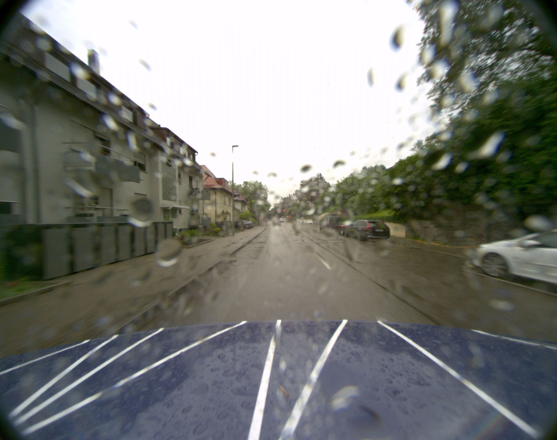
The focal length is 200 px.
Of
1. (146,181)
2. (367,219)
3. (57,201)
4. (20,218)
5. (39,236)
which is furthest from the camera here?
(367,219)

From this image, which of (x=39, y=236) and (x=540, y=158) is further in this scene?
(x=540, y=158)

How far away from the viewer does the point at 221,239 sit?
16108 millimetres

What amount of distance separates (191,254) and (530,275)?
10.9 metres

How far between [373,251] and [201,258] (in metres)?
10.3

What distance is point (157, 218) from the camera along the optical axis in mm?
14117

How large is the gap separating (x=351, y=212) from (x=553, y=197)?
2193 centimetres

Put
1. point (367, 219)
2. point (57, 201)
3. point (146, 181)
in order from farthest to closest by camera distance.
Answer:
point (367, 219), point (146, 181), point (57, 201)

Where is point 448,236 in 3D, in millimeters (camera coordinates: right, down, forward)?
(10049, 836, 11622)

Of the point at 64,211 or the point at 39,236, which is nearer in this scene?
the point at 39,236

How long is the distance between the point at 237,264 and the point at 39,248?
5.05 meters

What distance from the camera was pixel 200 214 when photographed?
1962 centimetres

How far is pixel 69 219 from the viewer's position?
8.67 m

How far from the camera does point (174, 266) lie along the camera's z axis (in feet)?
22.9

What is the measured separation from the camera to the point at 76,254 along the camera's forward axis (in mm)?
5362

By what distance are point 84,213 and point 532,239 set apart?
22672 millimetres

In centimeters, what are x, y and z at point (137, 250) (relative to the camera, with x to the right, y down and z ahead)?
(-550, 109, 757)

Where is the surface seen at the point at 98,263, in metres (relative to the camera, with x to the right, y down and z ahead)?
(-5.57, 1.26, 6.01)

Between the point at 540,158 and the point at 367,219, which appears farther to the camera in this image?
the point at 367,219

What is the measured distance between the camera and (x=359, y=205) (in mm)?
25150

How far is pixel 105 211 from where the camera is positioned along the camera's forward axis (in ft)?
34.8

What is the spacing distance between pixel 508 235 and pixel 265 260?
13.3m

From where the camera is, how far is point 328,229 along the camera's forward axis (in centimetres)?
2307
